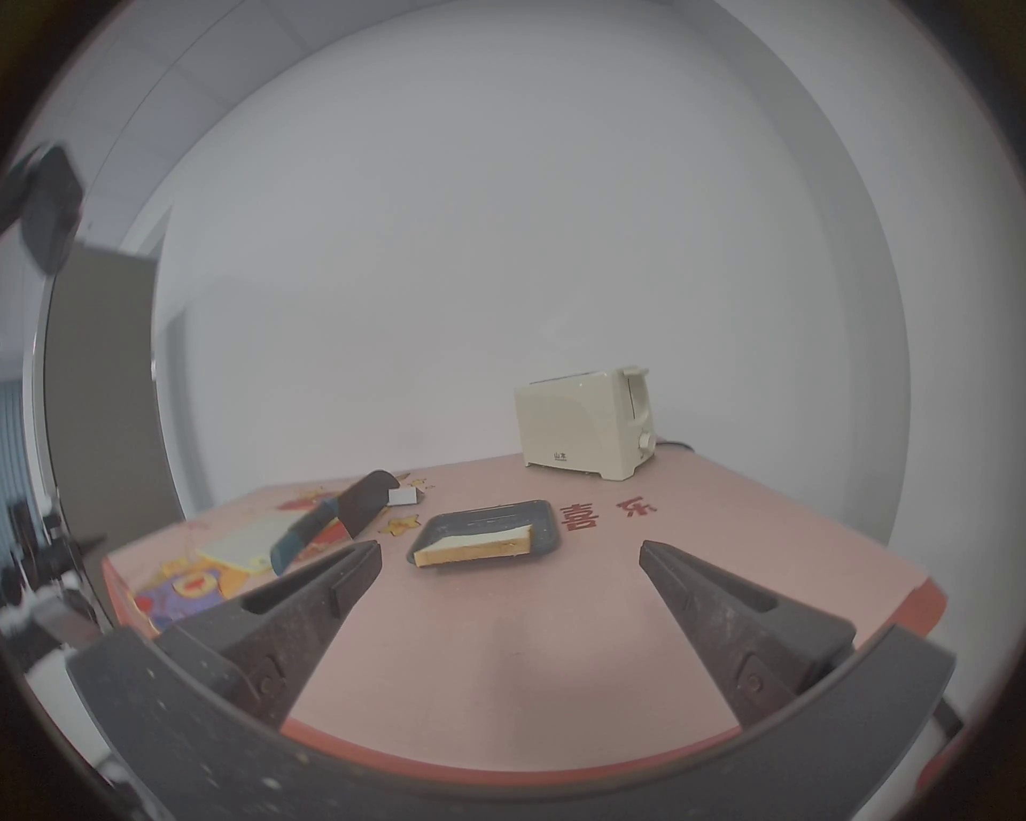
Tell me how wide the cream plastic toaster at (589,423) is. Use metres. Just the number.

0.147

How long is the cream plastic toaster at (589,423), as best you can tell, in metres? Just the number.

0.229

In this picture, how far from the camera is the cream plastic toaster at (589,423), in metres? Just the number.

0.397

